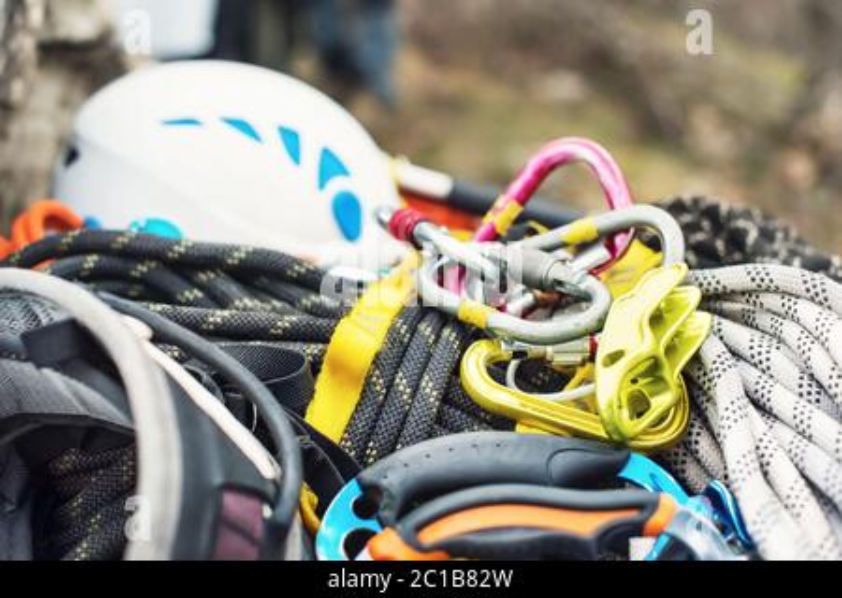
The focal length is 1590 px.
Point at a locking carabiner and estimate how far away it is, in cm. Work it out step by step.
Position in the image: (521, 324)
Edges: (421, 298), (607, 309)
Size in the image = √((607 - 421)² + (309 - 298)²) = 186 px
Physical size ≈ 9.8 cm
Depth = focal length · physical size / size in the image = 1590 · 9.8 / 186 = 83.8 cm
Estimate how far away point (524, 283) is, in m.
0.869
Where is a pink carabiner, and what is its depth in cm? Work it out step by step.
Position in the image: (543, 170)
Edges: (485, 217), (622, 174)
Size in the image = √((622 - 485)² + (217 - 174)²) = 144 px
Physical size ≈ 8.7 cm
Depth = focal length · physical size / size in the image = 1590 · 8.7 / 144 = 96.1 cm
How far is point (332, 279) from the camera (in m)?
0.917
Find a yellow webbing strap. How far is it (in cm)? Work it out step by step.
Position in the image: (354, 361)
Edges: (304, 520), (414, 253)
Size in the image = √((414 - 304)² + (520 - 253)²) = 289 px
Physical size ≈ 15.4 cm
Depth = focal length · physical size / size in the image = 1590 · 15.4 / 289 = 84.7 cm
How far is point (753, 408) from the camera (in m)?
0.803
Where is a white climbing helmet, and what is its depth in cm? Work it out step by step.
Position in the image: (231, 163)
Edges: (73, 129), (395, 197)
Size in the image = √((395 - 73)² + (197 - 129)²) = 329 px
Physical size ≈ 21.8 cm
Depth = focal length · physical size / size in the image = 1590 · 21.8 / 329 = 105.4 cm
